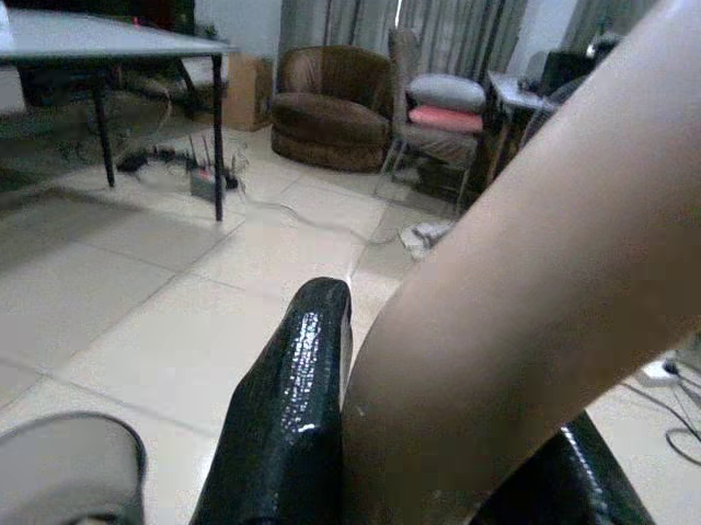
lens-to-point <521, 313> distance (cm) = 6.2
point <69, 403> distance to camera (cm) = 90.0
estimated depth of point <305, 341> (cm) = 6.6
distance from camera to point <333, 381> (cm) = 6.3
point <139, 480> depth value (cm) = 56.6
